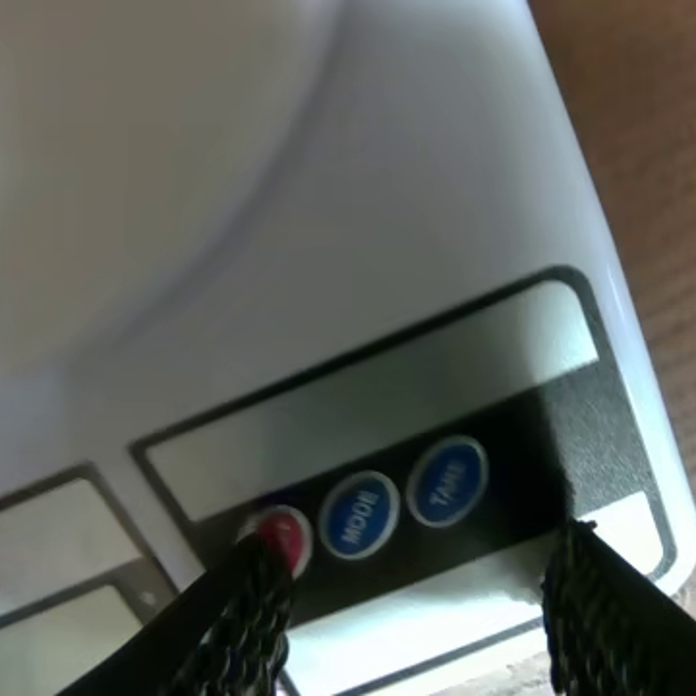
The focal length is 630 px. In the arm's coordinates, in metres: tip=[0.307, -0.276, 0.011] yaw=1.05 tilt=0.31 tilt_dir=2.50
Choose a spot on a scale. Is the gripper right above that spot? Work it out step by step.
Scale: pixel (329, 387)
Going straight down, the gripper lands at: (411, 564)
Offset right in the picture ≈ -0.012 m
Offset up in the picture ≈ 0.029 m
Picture right, in the arm's axes = (cos(yaw), sin(yaw)) = (cos(1.05), sin(1.05)) = (0.498, 0.867)
Picture up, in the arm's axes = (-sin(yaw), cos(yaw)) = (-0.867, 0.498)
Move = offset right × picture right + offset up × picture up = -0.012 × (0.498, 0.867) + 0.029 × (-0.867, 0.498) = (-0.031, 0.004) m
Target = tip + move = (0.307, -0.276) + (-0.031, 0.004) = (0.276, -0.272) m
Length of the move = √((-0.031)² + 0.004²) = 0.031 m
Lined up (within 0.02 m)? 0.031 ≥ 0.02, so no
